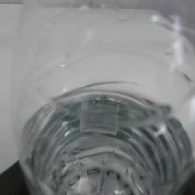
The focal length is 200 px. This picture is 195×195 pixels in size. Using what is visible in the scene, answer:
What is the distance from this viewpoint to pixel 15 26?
0.39 metres

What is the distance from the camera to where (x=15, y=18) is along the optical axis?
43.1 cm

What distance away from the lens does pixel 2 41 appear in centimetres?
33.8

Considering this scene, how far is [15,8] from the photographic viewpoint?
486mm

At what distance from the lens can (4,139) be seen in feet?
0.58

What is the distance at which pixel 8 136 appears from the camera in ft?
0.59
